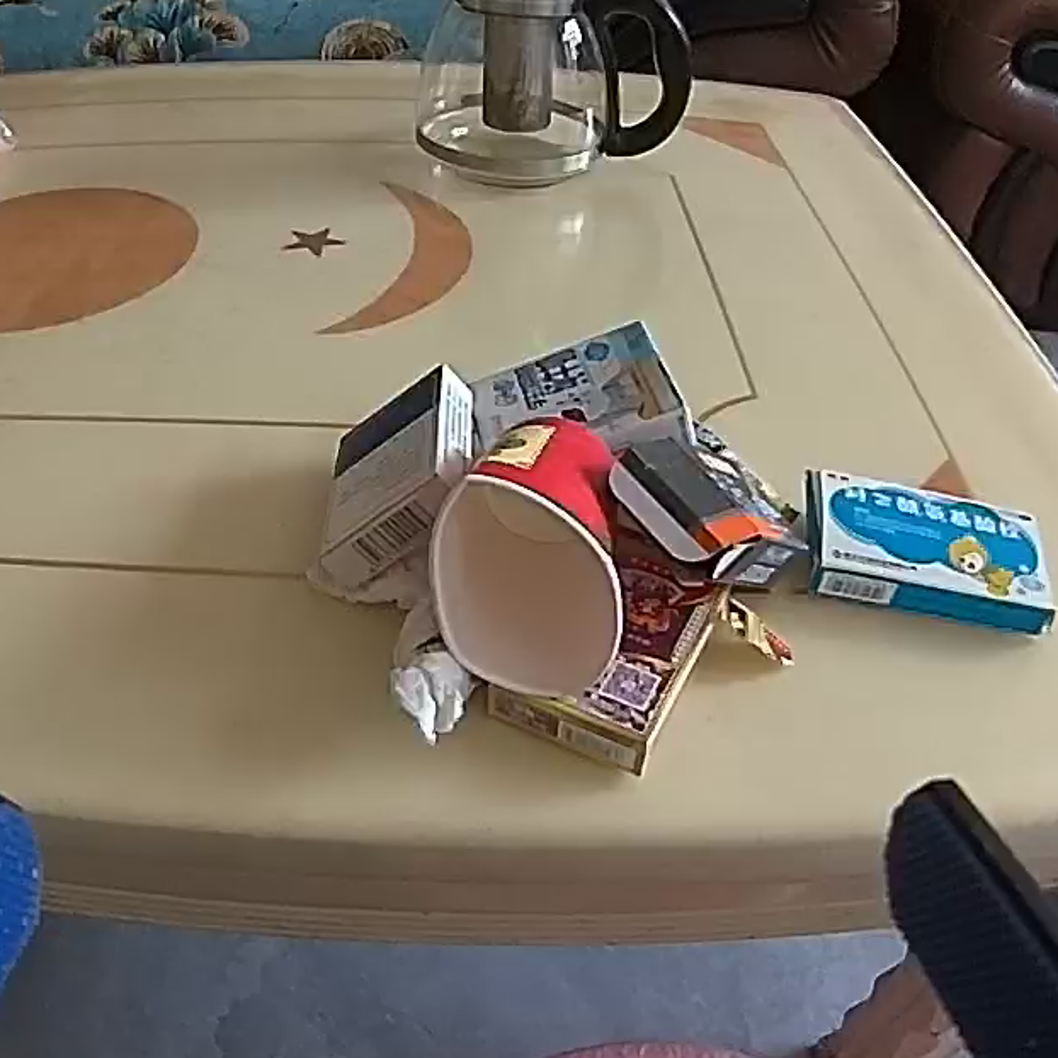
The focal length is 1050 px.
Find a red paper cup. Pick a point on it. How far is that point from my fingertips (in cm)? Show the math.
Where the fingertips would meet: at (467, 782), depth ≈ 13.1 cm
Red paper cup: at (519, 546), depth ≈ 32.7 cm
Forward = object depth - fingertip depth = 32.7 - 13.1 = 19.6 cm
Right of the fingertips ≈ 1.6 cm
Down from the fingertips ≈ -2.3 cm
Distance = √(forward² + right² + down²) = √(19.6² + 1.6² + (-2.3)²) = 19.8 cm
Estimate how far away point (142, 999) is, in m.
0.718
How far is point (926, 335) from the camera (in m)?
0.593
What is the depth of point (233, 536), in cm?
43.4
